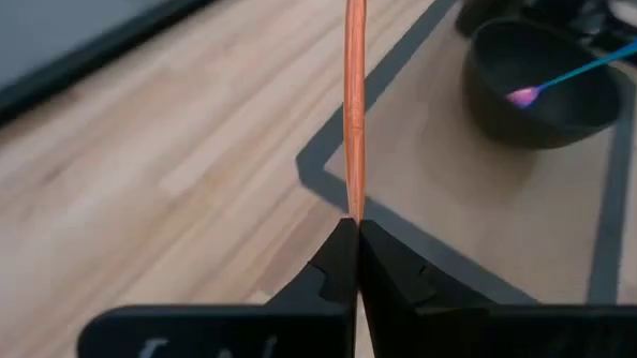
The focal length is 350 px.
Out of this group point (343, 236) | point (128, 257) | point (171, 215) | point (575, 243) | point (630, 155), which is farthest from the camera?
point (630, 155)

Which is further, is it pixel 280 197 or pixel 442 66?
pixel 442 66

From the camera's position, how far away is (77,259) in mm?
247

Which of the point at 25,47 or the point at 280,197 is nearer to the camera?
the point at 280,197

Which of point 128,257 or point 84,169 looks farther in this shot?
point 84,169

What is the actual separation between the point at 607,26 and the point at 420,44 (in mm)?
286

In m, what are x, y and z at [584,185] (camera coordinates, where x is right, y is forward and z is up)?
(0.274, 0.347, -0.007)

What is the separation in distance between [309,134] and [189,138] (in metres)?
0.109

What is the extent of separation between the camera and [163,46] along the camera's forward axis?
14.53 inches

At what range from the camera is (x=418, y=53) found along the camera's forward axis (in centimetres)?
42.3

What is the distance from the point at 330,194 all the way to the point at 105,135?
0.201 meters

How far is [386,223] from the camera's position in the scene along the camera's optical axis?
0.965ft

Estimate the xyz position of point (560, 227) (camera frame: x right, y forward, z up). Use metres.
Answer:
(0.226, 0.315, -0.045)

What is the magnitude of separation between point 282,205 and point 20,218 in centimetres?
19.0

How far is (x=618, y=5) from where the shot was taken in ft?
1.824

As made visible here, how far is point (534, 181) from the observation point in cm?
34.1

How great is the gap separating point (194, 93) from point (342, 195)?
17.6 centimetres

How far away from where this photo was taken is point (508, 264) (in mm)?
289

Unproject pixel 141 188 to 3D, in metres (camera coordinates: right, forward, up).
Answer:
(-0.142, 0.281, -0.007)

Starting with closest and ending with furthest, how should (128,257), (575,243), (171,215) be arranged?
(128,257) < (171,215) < (575,243)

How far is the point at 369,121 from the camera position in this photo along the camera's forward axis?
352mm

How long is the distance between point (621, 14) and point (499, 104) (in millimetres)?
463

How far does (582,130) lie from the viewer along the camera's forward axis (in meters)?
0.279
